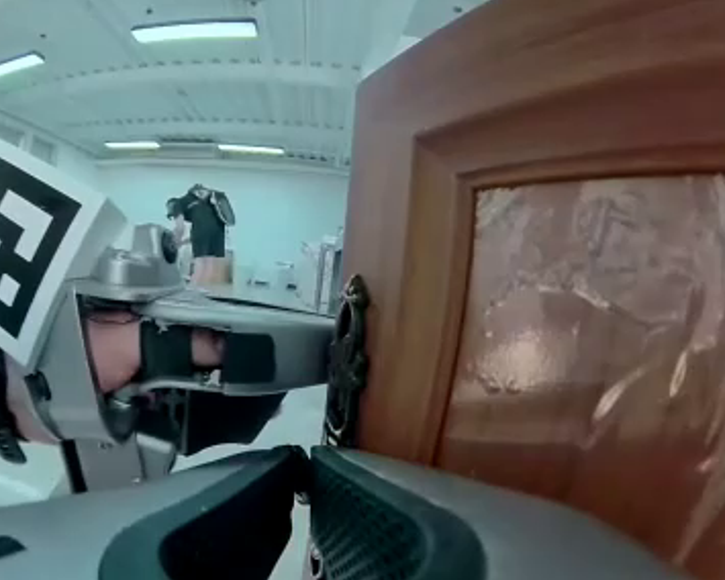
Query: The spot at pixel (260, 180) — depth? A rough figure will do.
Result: Estimated at 558 cm.
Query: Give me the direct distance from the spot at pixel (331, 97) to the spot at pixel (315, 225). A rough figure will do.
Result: Around 250 cm, point to point.
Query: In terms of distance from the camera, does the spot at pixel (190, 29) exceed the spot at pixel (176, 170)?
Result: no
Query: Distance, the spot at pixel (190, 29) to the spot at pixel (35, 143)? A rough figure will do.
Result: Looks like 462 cm.
